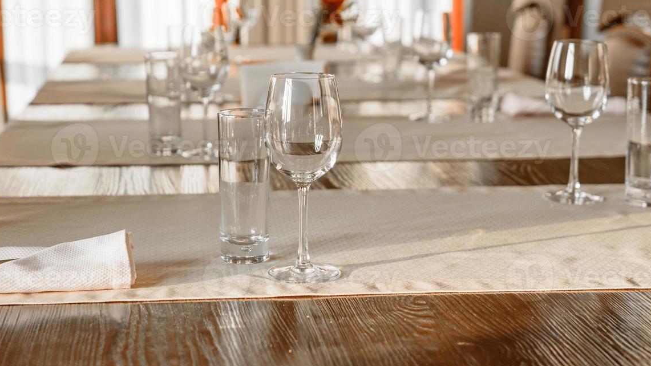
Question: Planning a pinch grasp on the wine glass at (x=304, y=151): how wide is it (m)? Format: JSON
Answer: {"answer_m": 0.07}

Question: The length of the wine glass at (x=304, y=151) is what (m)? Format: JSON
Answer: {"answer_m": 0.20}

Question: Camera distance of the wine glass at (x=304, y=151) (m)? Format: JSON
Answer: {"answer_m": 1.33}

